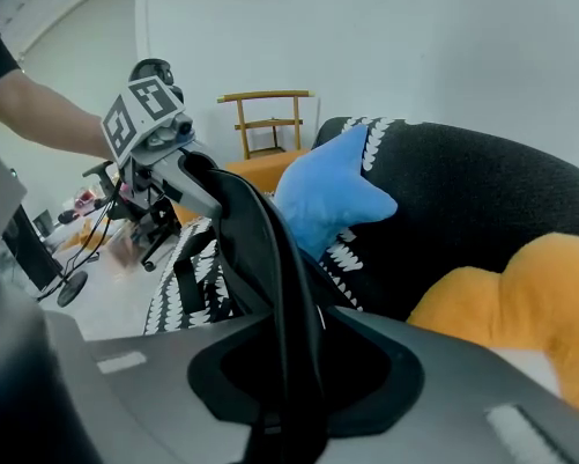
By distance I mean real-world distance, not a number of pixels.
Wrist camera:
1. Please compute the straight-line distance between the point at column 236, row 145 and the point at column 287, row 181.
44.3 inches
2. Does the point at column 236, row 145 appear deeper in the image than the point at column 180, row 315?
yes
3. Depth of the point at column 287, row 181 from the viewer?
13.5 inches
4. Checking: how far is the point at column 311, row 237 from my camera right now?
12.8 inches
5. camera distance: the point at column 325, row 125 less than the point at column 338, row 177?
no
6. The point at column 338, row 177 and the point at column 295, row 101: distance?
21.5 inches
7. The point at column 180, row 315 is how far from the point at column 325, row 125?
26.5 inches
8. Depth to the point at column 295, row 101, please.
23.9 inches
